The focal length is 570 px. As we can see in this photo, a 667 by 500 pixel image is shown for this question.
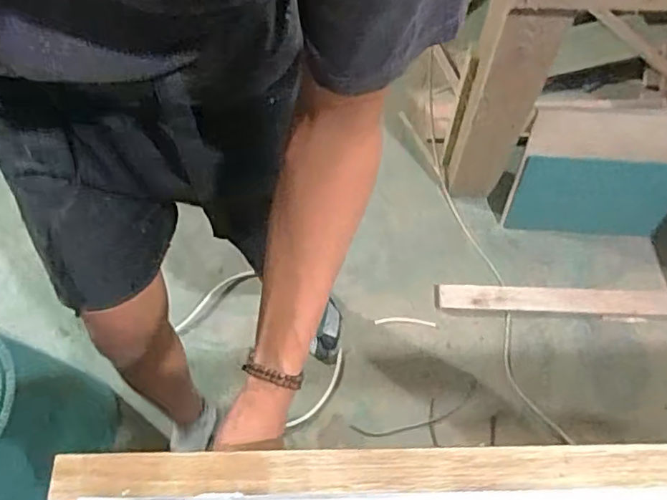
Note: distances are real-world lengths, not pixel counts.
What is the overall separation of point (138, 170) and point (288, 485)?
0.395 metres

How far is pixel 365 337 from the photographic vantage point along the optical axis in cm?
132.3

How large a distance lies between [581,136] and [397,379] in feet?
2.746

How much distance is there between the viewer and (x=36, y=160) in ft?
1.886

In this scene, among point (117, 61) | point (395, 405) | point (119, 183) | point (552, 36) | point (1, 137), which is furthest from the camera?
point (395, 405)

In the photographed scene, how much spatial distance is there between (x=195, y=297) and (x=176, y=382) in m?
0.389

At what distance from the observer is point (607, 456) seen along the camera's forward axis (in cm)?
38.7

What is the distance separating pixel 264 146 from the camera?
70.1 centimetres

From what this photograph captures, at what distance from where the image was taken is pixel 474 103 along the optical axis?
1153 millimetres

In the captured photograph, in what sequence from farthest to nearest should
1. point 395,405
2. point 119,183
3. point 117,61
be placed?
point 395,405 > point 119,183 > point 117,61

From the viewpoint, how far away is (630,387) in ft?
4.105

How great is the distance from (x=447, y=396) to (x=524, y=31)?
29.84 inches

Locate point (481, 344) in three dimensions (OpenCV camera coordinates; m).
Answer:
(0.339, 0.218, 1.313)

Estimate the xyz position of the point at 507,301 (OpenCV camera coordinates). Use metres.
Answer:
(0.405, 0.121, 1.330)

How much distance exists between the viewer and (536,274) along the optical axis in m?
1.386

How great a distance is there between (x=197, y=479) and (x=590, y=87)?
1.668 meters

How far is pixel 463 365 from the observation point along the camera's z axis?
1.293 metres

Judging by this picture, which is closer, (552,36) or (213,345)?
(552,36)

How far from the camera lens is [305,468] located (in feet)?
1.269

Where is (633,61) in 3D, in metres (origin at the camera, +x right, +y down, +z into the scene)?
(0.884, -0.555, 1.686)

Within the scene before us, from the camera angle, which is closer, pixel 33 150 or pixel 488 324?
pixel 33 150

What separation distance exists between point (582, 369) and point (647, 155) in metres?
0.549

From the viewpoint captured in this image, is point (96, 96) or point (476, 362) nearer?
point (96, 96)
